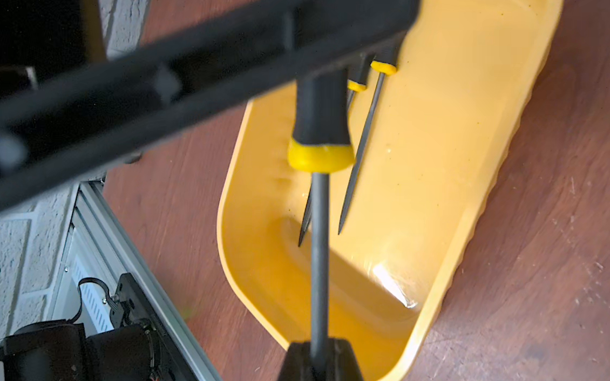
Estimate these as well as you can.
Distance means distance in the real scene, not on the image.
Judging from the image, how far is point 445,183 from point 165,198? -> 0.343 metres
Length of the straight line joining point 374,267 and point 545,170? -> 0.121 metres
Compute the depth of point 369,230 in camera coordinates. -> 0.258 metres
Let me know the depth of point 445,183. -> 0.225 metres
